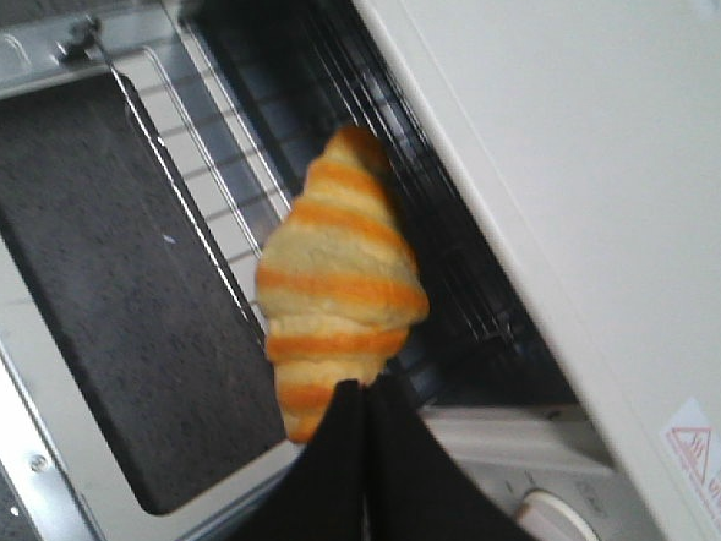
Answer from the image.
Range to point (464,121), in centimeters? 20 cm
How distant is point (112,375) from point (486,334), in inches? 9 in
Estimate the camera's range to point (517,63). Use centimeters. 22 cm
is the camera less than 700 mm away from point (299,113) yes
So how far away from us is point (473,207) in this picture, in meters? 0.19 m
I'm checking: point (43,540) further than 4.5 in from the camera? yes
